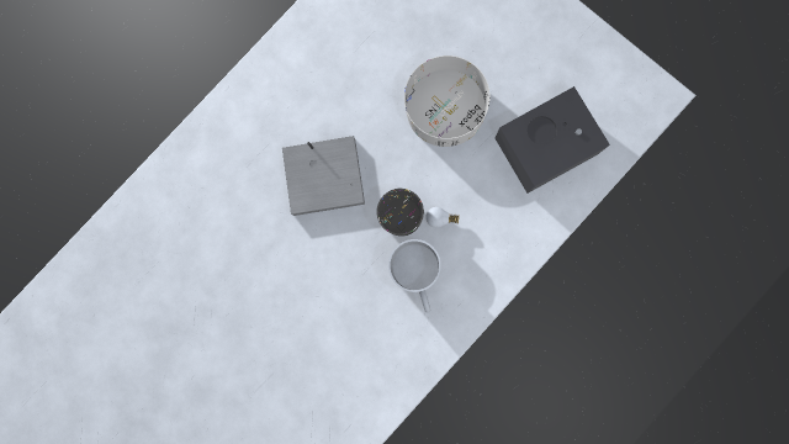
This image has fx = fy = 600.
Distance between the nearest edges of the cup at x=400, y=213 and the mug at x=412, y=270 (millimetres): 10 millimetres
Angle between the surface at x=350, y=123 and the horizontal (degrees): 0°
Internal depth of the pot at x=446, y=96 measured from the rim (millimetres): 60 millimetres
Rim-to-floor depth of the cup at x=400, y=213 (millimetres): 67 millimetres
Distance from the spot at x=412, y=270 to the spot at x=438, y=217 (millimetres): 103 millimetres
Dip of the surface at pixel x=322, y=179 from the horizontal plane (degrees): 0°
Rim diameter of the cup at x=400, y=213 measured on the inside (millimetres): 72 millimetres
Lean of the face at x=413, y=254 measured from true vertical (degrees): 90°
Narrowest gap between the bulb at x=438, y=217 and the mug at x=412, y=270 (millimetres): 32 millimetres
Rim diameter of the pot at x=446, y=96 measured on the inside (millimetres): 141 millimetres
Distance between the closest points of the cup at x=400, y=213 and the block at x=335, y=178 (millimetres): 32 millimetres
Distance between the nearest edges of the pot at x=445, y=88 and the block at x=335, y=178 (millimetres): 98 millimetres
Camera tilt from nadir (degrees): 7°
